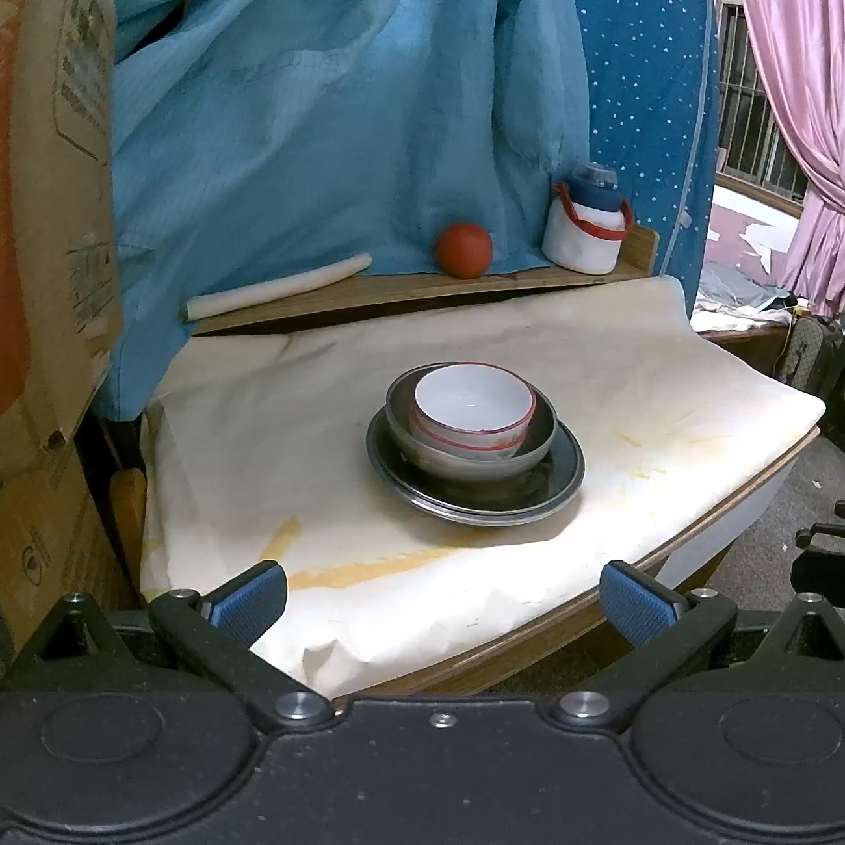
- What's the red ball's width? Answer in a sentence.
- Side to side, the width of the red ball is about 2.7in.
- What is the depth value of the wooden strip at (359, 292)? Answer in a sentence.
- Relative to the camera, the wooden strip at (359, 292) sits at a depth of 19.6in.
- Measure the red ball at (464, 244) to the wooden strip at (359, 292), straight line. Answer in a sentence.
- A straight line from the red ball at (464, 244) to the wooden strip at (359, 292) would be 5.4in long.
